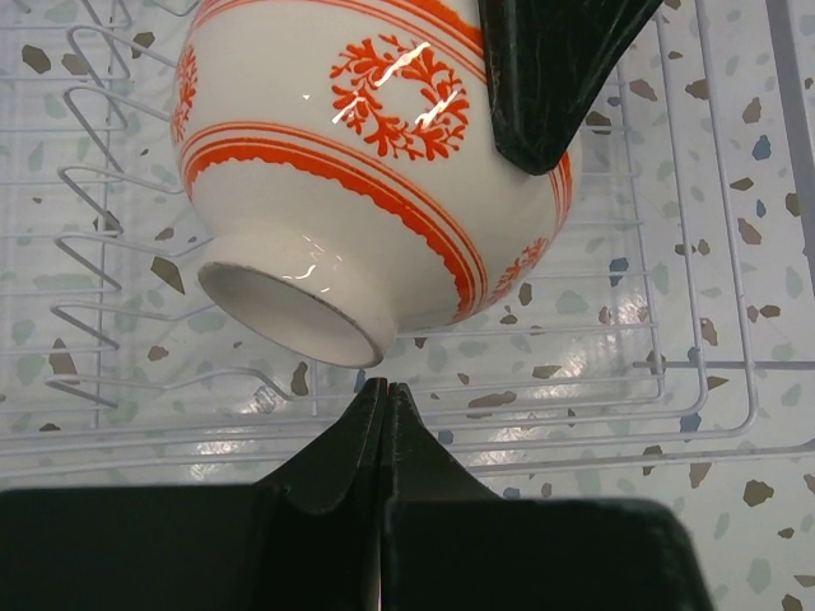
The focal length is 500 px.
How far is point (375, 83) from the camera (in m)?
0.09
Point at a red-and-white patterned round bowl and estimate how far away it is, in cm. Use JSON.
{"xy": [354, 191], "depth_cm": 10.0}
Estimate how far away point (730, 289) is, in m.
0.31
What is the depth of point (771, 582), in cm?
28.9
